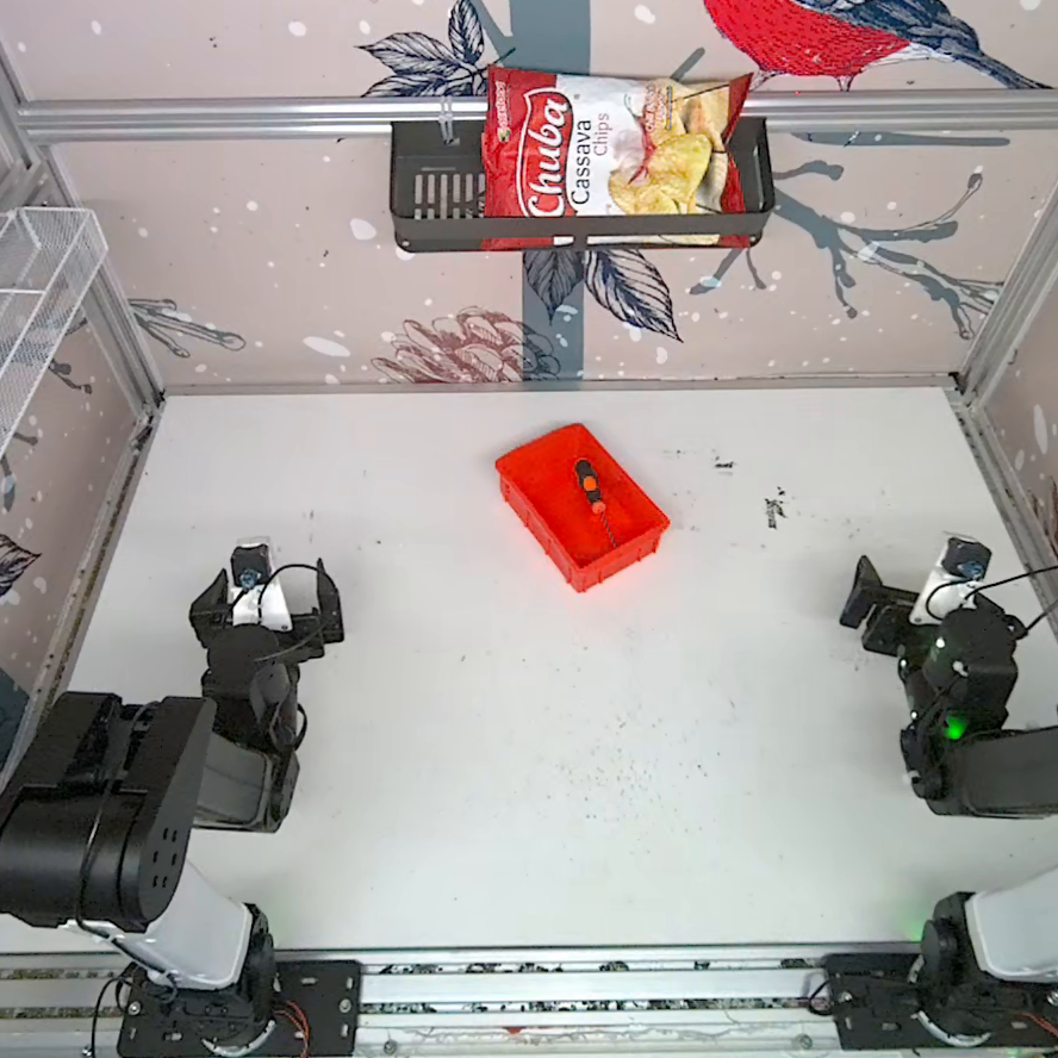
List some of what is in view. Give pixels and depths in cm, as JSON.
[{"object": "orange black handled screwdriver", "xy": [587, 477], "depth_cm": 109.8}, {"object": "red plastic bin", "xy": [541, 485], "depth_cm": 108.8}, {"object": "red cassava chips bag", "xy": [558, 143], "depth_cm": 89.1}]
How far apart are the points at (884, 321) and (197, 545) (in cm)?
96.1
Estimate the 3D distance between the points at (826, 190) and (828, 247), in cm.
9.3
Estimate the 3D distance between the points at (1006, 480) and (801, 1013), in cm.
75.0
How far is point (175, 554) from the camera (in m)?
1.063
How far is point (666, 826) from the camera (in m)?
0.853
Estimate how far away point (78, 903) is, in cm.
44.6
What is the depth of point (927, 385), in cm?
125.4
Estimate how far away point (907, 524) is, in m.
1.082
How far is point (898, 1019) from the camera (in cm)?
73.7
